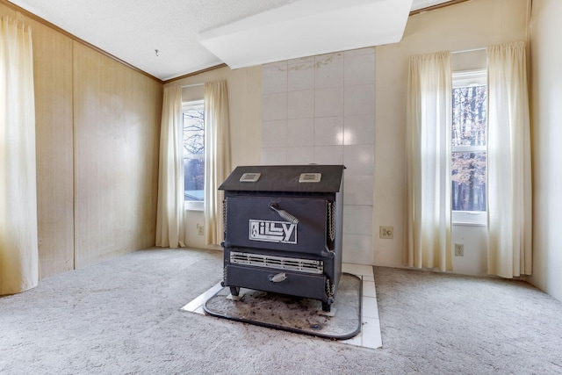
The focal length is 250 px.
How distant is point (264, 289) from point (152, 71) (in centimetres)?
301

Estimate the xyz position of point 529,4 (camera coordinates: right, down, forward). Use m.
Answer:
(2.07, -1.52, 2.06)

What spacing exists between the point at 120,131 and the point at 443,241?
355 centimetres

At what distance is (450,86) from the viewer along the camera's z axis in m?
2.23

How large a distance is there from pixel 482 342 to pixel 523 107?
1.89 meters

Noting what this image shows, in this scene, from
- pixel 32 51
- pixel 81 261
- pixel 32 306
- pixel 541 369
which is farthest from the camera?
pixel 81 261

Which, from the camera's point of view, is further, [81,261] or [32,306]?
[81,261]

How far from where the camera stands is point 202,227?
10.4 ft

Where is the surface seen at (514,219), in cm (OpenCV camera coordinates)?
(193, 26, 205)

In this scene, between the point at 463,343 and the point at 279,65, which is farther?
the point at 279,65

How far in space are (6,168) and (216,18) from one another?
6.66 ft

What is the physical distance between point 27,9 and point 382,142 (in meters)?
3.25

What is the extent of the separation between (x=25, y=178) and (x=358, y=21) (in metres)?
2.96

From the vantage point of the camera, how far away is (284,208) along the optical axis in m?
1.56

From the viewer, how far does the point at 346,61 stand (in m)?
2.58

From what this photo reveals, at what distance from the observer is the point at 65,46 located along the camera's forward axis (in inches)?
90.7

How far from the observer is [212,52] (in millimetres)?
2611

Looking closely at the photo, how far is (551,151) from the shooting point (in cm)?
184

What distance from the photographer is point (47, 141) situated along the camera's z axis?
7.13ft

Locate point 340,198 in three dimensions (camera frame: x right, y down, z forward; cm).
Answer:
(41, 8, 172)

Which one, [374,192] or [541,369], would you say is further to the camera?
[374,192]

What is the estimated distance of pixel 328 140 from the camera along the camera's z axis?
2.64 meters

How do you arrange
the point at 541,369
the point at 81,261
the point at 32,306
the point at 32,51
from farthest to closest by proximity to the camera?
1. the point at 81,261
2. the point at 32,51
3. the point at 32,306
4. the point at 541,369
